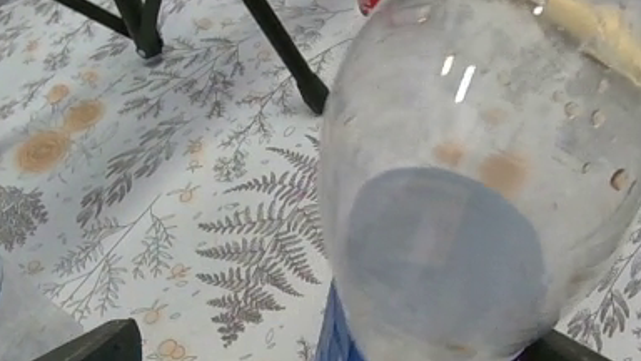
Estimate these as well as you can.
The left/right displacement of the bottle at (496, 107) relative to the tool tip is 0.9 inches to the right.
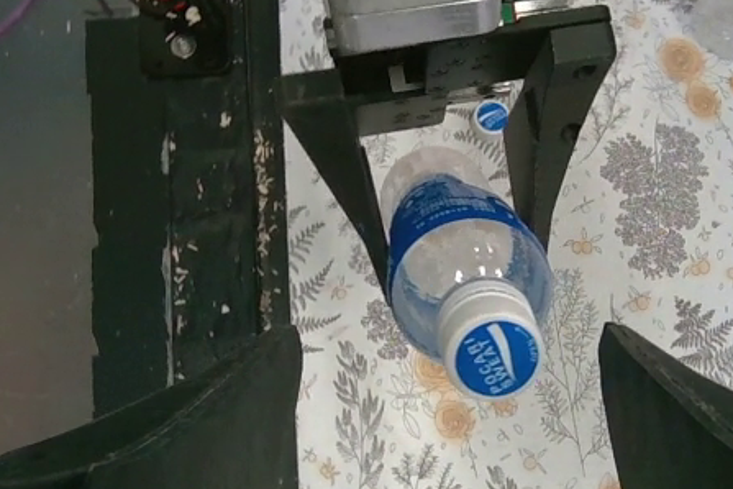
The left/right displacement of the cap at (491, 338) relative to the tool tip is 0.4 inches to the right.
